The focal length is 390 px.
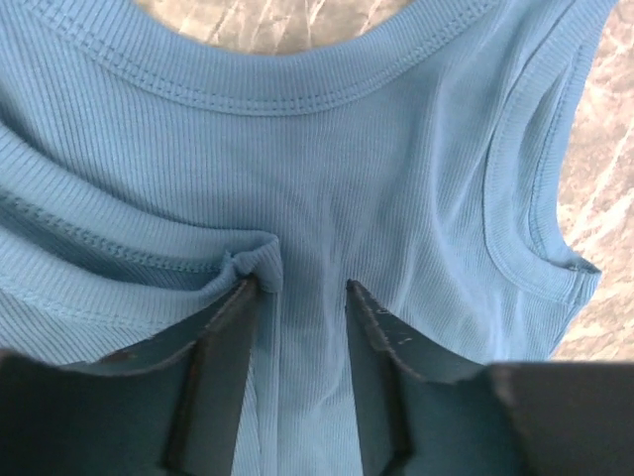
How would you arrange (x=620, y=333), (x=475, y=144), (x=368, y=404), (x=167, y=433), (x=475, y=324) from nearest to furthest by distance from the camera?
(x=167, y=433) → (x=368, y=404) → (x=475, y=144) → (x=475, y=324) → (x=620, y=333)

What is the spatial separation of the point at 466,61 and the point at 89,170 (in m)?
0.139

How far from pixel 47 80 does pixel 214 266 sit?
0.239 ft

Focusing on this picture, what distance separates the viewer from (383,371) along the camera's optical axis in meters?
0.074

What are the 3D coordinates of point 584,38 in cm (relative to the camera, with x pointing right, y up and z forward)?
(11.4, 8.6, 16.3)

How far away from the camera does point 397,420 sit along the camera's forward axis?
6.2 cm

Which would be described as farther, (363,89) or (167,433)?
(363,89)

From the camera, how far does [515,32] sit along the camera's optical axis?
15.3cm

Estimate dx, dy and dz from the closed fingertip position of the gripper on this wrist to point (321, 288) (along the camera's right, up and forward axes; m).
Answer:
(0.008, -0.001, 0.006)

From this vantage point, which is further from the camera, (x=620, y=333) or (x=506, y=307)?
(x=620, y=333)

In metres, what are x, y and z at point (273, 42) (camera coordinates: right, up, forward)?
(-0.014, 0.066, 0.128)

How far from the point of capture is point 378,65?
5.42 inches

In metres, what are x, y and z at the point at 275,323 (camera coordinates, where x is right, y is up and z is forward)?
(-0.016, -0.033, 0.154)

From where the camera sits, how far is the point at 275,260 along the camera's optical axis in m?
0.142

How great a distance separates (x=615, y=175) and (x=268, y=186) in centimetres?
20.0

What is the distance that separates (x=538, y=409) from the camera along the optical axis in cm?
3.1

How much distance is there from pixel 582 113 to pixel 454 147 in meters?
0.083

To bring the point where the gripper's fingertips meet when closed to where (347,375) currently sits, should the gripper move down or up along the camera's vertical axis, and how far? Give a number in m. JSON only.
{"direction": "down", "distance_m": 0.045}

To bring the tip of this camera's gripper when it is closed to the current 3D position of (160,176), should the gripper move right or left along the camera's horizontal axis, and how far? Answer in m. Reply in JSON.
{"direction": "left", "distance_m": 0.044}

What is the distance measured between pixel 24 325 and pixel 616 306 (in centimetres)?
32.8

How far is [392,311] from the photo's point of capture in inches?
6.89

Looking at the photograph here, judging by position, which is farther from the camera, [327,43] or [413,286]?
[413,286]

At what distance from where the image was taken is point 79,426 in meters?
0.047

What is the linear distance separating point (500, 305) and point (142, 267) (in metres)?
0.179

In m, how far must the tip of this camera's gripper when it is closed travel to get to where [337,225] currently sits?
0.028

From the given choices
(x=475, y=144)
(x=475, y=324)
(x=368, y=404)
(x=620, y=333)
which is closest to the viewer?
(x=368, y=404)

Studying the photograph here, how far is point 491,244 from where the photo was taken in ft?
0.619
